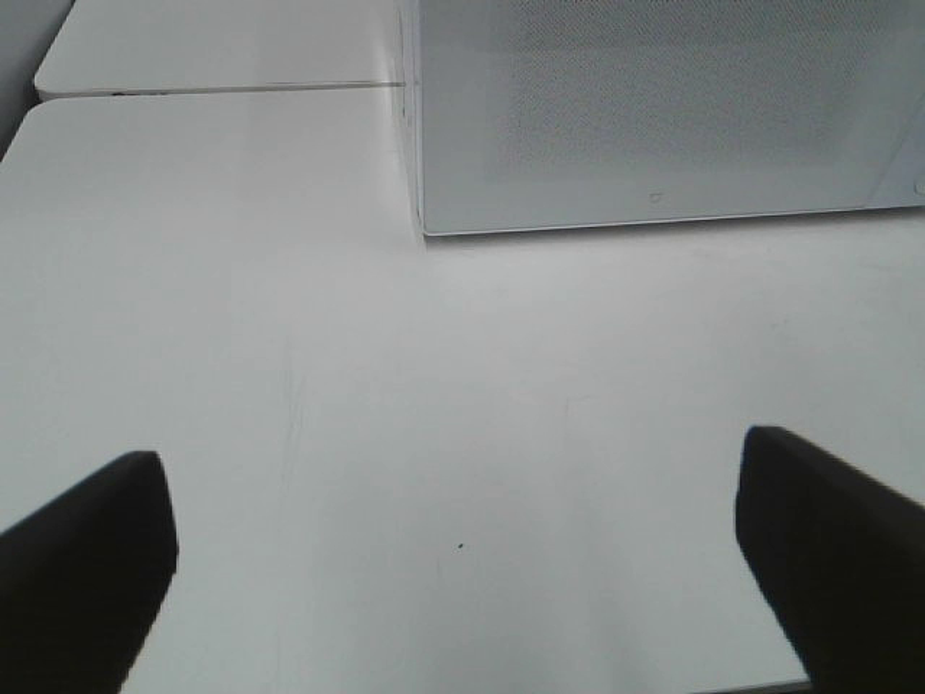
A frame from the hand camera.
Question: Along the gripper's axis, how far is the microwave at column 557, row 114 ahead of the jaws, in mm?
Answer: Approx. 363 millimeters.

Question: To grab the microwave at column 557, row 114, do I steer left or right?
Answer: Right.

